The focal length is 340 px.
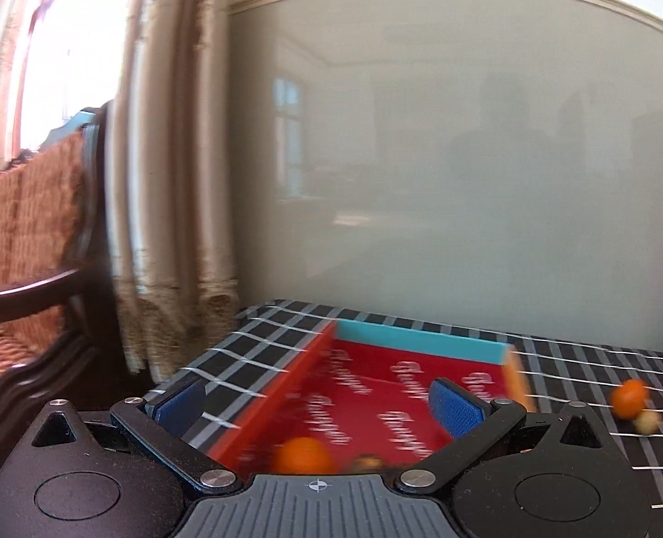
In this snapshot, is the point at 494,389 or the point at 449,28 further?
the point at 449,28

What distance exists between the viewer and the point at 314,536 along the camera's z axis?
43 millimetres

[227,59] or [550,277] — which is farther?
[227,59]

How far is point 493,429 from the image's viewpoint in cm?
7.5

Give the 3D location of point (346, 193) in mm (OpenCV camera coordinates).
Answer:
(23, -115, 513)

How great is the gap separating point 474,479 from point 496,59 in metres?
0.523

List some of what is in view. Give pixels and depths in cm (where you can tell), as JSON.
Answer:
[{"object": "shallow red box", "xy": [382, 393], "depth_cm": 29.5}, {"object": "beige curtain", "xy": [172, 188], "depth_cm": 48.1}, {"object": "small pale fruit", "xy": [647, 421]}, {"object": "small brown fruit", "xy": [368, 462], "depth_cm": 17.9}, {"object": "wooden armchair", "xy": [22, 266]}]

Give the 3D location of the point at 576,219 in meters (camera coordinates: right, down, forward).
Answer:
(0.352, -0.078, 0.393)

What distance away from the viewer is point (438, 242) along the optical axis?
479 mm

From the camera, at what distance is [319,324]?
44.4cm

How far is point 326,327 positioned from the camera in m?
0.300

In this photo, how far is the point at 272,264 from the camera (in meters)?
0.586

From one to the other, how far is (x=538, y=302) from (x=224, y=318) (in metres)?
0.502

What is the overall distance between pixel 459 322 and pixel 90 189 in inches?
27.52

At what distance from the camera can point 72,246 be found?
20.61 inches

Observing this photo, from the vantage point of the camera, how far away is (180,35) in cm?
42.1

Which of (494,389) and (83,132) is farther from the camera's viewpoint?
(83,132)

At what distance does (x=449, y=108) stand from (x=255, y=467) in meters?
0.482
